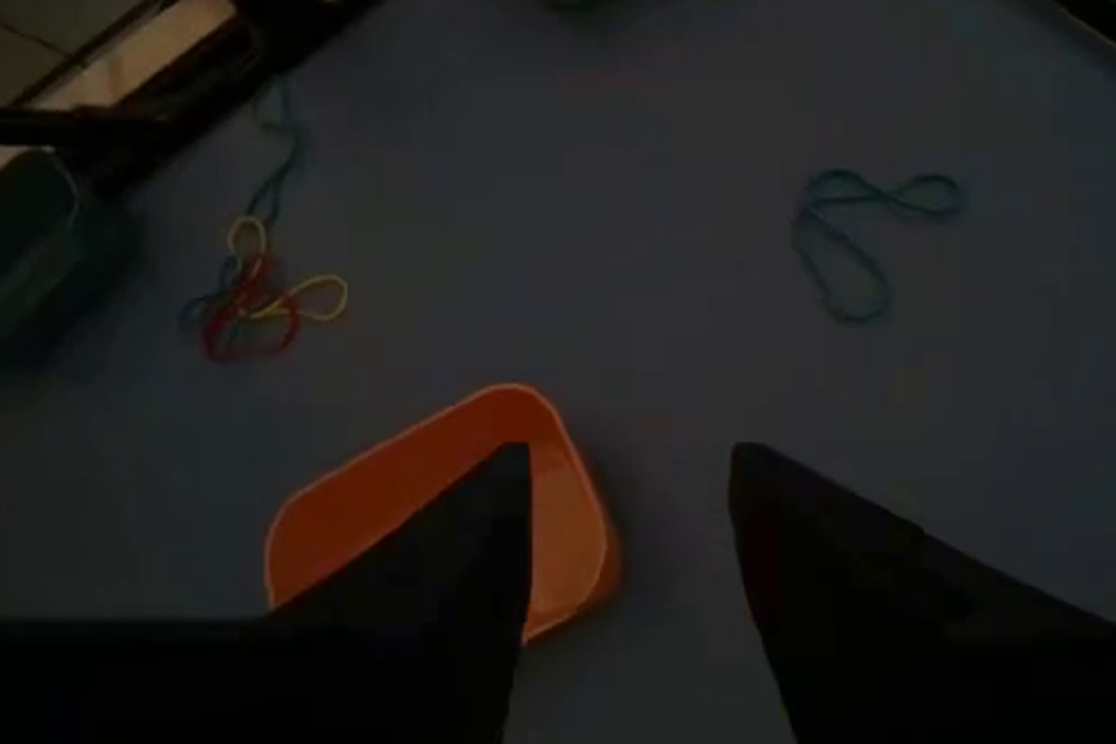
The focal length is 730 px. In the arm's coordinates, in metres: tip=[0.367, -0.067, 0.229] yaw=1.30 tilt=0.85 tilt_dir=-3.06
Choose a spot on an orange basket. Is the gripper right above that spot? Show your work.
Orange basket: pixel (355, 503)
Where the gripper would land: (801, 604)
Error right in the image ≈ -0.204 m
Error up in the image ≈ 0.049 m
Image right, in the arm's axes = (cos(yaw), sin(yaw)) = (cos(1.30), sin(1.30)) = (0.267, 0.964)
Image up, in the arm's axes = (-sin(yaw), cos(yaw)) = (-0.964, 0.267)
Move = error right × image right + error up × image up = -0.204 × (0.267, 0.964) + 0.049 × (-0.964, 0.267) = (-0.102, -0.184) m
Goal = tip + move = (0.367, -0.067) + (-0.102, -0.184) = (0.265, -0.251) m
Distance to move = √((-0.102)² + (-0.184)²) = 0.210 m
Lined up (within 0.02 m)? 0.210 ≥ 0.02, so no
